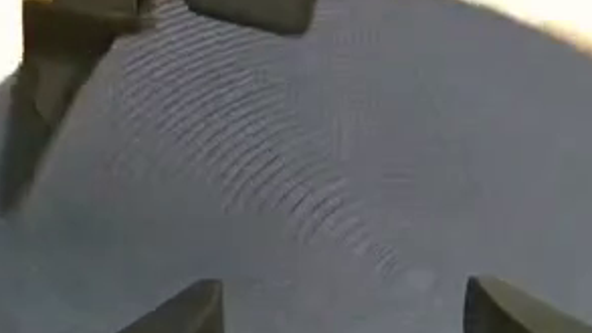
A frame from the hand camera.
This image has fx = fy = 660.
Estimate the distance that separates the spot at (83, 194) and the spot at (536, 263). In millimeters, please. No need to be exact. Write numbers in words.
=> one hundred seventy-five millimetres
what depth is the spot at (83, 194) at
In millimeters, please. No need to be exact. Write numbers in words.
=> two hundred forty-seven millimetres
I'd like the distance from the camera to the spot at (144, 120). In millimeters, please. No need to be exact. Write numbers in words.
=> two hundred seventy-four millimetres
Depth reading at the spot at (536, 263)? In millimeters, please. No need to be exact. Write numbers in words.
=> two hundred fifty millimetres
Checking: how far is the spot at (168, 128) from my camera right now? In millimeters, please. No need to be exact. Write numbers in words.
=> two hundred seventy-three millimetres
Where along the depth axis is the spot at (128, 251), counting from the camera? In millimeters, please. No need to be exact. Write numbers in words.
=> two hundred thirty-three millimetres
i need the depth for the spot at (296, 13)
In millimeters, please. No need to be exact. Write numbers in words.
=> one hundred eighty millimetres
